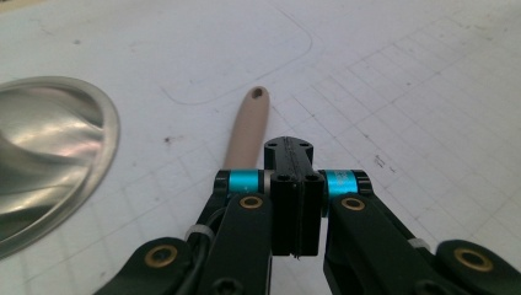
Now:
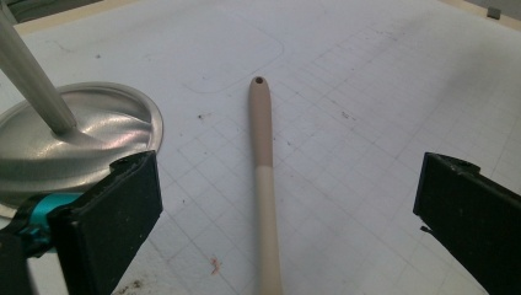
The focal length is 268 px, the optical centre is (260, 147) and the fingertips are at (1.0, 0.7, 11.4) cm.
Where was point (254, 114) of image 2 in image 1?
[237, 148]
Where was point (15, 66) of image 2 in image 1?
out of view
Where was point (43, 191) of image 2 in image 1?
out of view
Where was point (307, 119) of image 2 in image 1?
[318, 162]
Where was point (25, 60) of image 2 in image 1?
out of view
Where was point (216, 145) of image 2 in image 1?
[175, 188]
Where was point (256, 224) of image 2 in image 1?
out of view
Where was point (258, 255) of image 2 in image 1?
out of view
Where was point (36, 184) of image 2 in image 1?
out of view
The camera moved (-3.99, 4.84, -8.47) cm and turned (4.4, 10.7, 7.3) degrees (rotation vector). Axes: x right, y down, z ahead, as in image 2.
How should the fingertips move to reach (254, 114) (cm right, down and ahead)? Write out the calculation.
Same point in image 1: (237, 148)
Lens distortion: small
Without the rotation = (237, 148) rotated by (-4.4, -10.7, -7.3) degrees = (187, 175)
Parallax in x = 187 - 254 = -67 px
Pixels from centre = 187 - 260 = -73 px
Depth = (focal length × move right - pixels from centre × move ahead) / parallax = (268 × (-3.99) - (-73) × (-8.47)) / (-67) = (-1069.32 - 618.31) / (-67) = -1687.63 / (-67) = 25.2 cm
Right of the camera = (x - centre x) × depth / focal length = (254 - 260) × 25.2 / 268 = -0.6 cm
Down from the camera = (y - centre y) × depth / focal length = (114 - 147) × 25.2 / 268 = -3.1 cm
Offset = (right, down, depth) - fingertips = (-0.6, -3.1, 25.2) - (1.0, 0.7, 11.4) = (-1.6, -3.8, 13.8) cm
If I closed now, would that point be between the fingertips? no
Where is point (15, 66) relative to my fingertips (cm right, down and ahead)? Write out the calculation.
Same point in image 1: out of view, so can't triangulate
Depth ≈ 16.7 cm
Right of the camera ≈ -15.5 cm
Down from the camera ≈ -5.1 cm
Offset = (right, down, depth) - fingertips = (-15.5, -5.1, 16.7) - (1.0, 0.7, 11.4) = (-16.5, -5.8, 5.3) cm
If I closed now, would that point be between the fingertips? no
